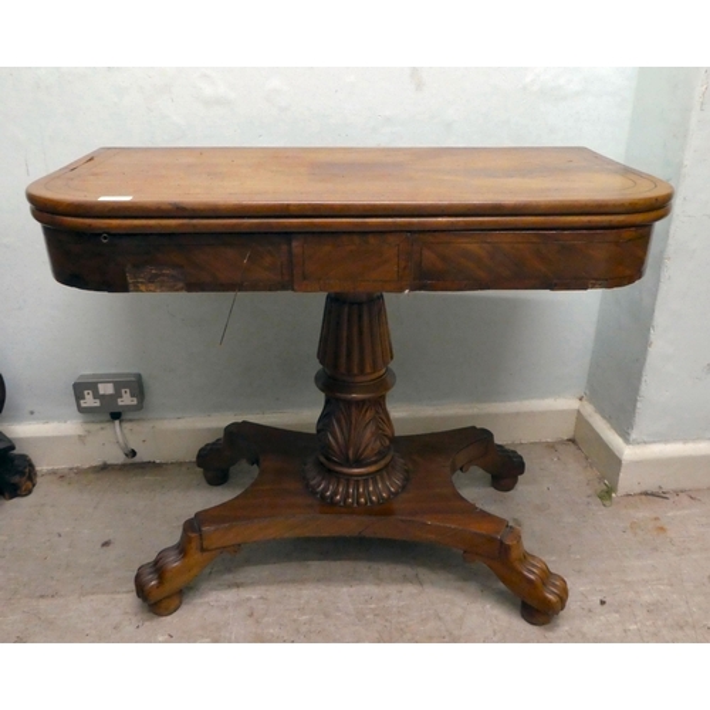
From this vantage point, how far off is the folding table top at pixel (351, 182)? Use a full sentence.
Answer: The folding table top at pixel (351, 182) is at a depth of 1.39m.
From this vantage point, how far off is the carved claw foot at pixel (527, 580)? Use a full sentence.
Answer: The carved claw foot at pixel (527, 580) is at a depth of 1.53m.
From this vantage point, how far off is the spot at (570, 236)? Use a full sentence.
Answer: The spot at (570, 236) is at a depth of 1.31m.
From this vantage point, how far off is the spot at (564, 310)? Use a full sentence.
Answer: The spot at (564, 310) is at a depth of 1.93m.
